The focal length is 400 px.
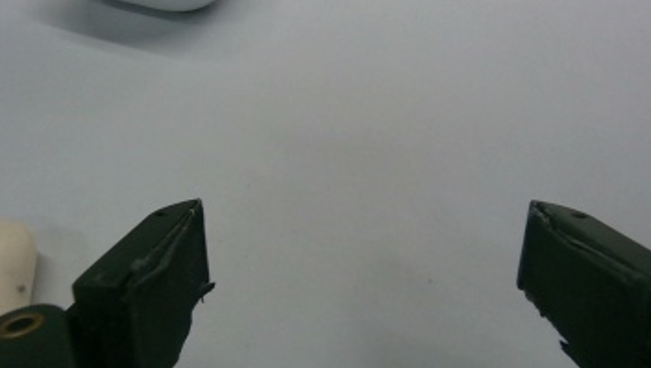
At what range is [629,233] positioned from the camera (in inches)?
6.80

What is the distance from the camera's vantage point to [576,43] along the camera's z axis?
0.25 metres

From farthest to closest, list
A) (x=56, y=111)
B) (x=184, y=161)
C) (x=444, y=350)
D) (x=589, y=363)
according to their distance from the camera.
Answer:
1. (x=56, y=111)
2. (x=184, y=161)
3. (x=444, y=350)
4. (x=589, y=363)

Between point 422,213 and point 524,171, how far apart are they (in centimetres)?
5.8

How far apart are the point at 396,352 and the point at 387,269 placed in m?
0.03

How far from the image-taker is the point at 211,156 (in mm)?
201

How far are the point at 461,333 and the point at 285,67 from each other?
172 mm

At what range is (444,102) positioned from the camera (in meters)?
0.22

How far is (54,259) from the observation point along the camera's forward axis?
16.9 centimetres

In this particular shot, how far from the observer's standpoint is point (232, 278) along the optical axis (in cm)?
16.3

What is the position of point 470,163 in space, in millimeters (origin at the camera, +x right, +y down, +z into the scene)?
(71, -10, 196)

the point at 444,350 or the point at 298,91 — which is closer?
the point at 444,350

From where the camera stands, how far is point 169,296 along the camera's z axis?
7.5cm

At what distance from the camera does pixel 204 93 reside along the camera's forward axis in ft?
0.75

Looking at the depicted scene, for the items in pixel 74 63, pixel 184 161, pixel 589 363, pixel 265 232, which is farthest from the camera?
pixel 74 63

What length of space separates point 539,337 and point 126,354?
14.4cm

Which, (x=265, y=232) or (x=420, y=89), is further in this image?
(x=420, y=89)

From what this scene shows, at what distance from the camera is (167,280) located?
0.07 m

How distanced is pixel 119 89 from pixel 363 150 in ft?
0.47

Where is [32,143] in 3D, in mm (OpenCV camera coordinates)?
(-152, -21, 209)

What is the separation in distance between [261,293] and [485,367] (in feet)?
0.29

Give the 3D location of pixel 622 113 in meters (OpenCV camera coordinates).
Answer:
(0.160, -0.038, 0.215)
